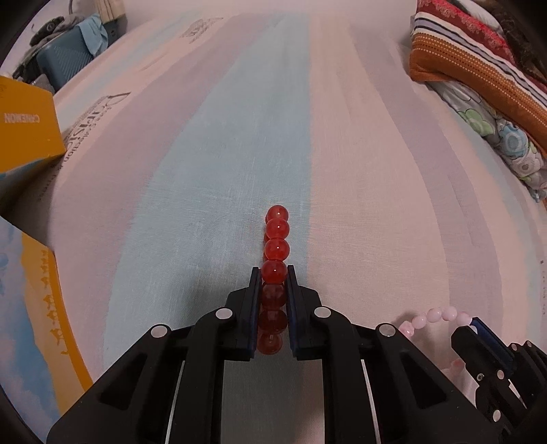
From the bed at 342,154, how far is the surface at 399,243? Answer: I'd say 11.2 cm.
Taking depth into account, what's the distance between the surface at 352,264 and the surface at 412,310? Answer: ~7.0 cm
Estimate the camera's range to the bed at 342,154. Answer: 21.2 cm from the camera.
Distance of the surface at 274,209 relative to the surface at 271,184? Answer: ~5.2 cm
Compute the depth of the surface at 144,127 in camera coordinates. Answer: It's about 21.5 cm away.
